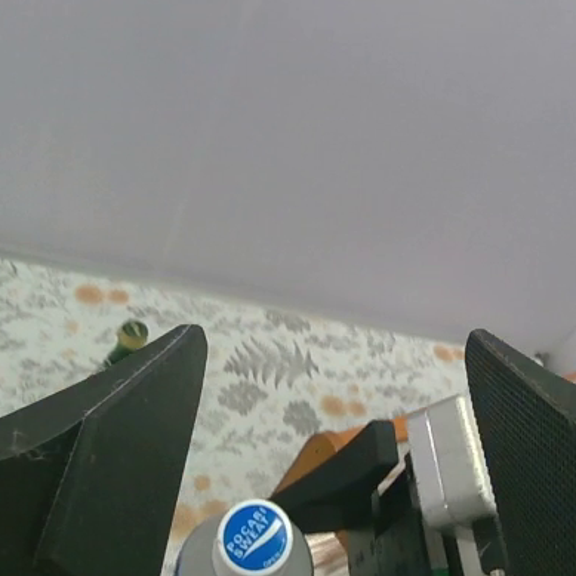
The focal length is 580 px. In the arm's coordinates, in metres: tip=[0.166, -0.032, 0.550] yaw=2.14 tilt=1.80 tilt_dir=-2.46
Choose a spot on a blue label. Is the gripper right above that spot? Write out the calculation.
Blue label: at (256, 539)
Where the gripper would land: below the picture
Error right in the picture ≈ 0.019 m
Error up in the picture ≈ 0.008 m
Picture right, in the arm's axes = (cos(yaw), sin(yaw)) = (cos(2.14), sin(2.14)) = (-0.539, 0.842)
Picture up, in the arm's axes = (-sin(yaw), cos(yaw)) = (-0.842, -0.539)
Move = error right × picture right + error up × picture up = 0.019 × (-0.539, 0.842) + 0.008 × (-0.842, -0.539) = (-0.017, 0.012) m
New position = tip + move = (0.166, -0.032) + (-0.017, 0.012) = (0.149, -0.020) m
Distance to move = √((-0.017)² + 0.012²) = 0.021 m
Lined up (within 0.02 m)? 0.021 ≥ 0.02, so no
